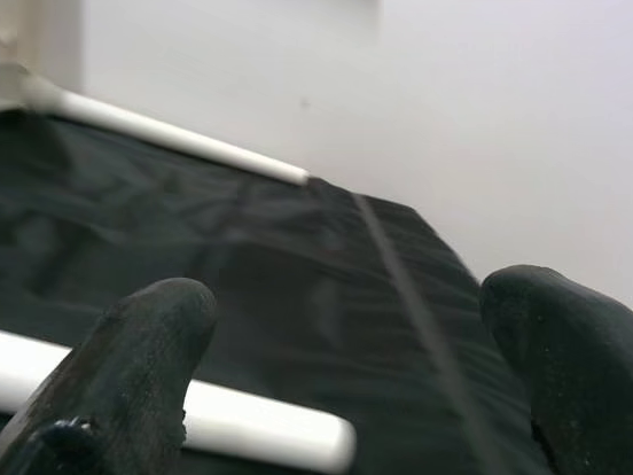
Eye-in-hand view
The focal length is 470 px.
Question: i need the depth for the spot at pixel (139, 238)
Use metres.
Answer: 0.348m

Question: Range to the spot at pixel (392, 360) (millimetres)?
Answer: 305mm

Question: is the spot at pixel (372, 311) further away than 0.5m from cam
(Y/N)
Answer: N

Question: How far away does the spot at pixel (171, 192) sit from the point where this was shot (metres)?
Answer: 0.457m

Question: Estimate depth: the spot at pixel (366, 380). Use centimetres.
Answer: 27.9cm

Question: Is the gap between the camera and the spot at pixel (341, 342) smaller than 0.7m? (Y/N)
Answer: Y

